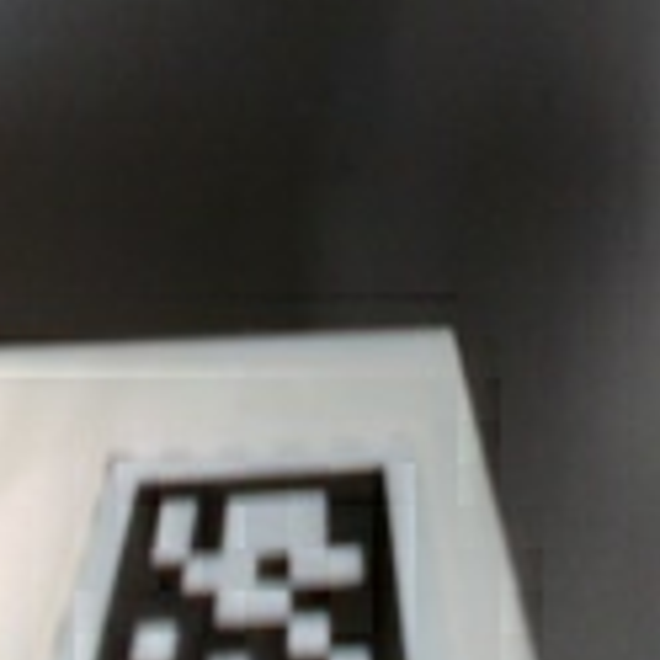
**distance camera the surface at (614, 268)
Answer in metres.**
approximately 0.113 metres

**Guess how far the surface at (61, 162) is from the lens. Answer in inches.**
approximately 4.2 inches

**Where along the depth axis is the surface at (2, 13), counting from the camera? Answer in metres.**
approximately 0.103 metres

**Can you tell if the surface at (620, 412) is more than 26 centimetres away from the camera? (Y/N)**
N

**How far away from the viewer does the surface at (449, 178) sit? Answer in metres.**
approximately 0.110 metres

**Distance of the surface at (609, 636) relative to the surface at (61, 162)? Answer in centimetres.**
approximately 8.6 centimetres

